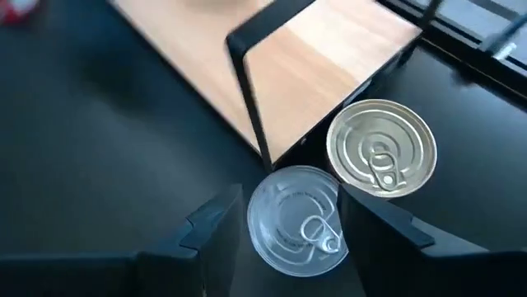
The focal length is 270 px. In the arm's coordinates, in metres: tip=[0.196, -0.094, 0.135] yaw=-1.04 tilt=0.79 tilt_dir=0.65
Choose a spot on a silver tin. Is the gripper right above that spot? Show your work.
Silver tin: at (297, 219)
Spot straight below the gripper: (299, 230)
Offset right in the image ≈ -0.001 m
Offset up in the image ≈ 0.010 m
Image right, in the arm's axes = (cos(yaw), sin(yaw)) = (cos(-1.04), sin(-1.04)) = (0.506, -0.862)
Image up, in the arm's axes = (-sin(yaw), cos(yaw)) = (0.862, 0.506)
Move = offset right × image right + offset up × image up = -0.001 × (0.506, -0.862) + 0.010 × (0.862, 0.506) = (0.008, 0.006) m
Goal = tip + move = (0.196, -0.094) + (0.008, 0.006) = (0.204, -0.088) m
Length of the move = √(0.008² + 0.006²) = 0.010 m
Lined up (within 0.02 m)? 0.010 < 0.02, so yes
